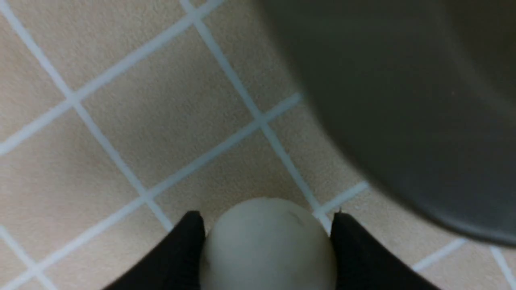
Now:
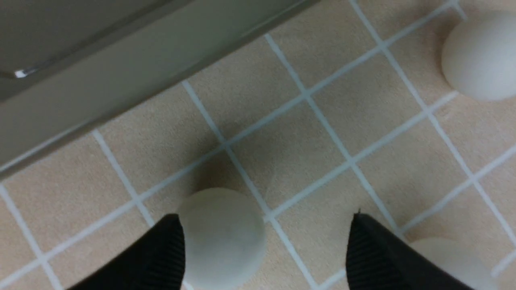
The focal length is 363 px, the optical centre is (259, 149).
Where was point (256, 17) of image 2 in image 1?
moved
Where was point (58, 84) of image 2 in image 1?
moved
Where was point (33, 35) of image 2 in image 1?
out of view
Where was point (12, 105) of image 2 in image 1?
moved
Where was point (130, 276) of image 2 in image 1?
on the gripper
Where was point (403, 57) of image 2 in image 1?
out of view
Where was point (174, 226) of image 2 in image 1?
on the gripper
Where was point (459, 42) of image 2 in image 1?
out of view
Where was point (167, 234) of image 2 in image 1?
on the gripper
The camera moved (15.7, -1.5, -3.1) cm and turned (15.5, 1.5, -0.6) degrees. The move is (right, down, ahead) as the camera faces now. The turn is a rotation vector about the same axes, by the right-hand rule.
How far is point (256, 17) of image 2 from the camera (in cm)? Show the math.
Match in image 1: it moved, so can't triangulate
Depth by eye ≈ 8.8 cm
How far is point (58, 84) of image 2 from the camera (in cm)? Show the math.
Match in image 1: it moved, so can't triangulate
Depth by eye ≈ 8.0 cm
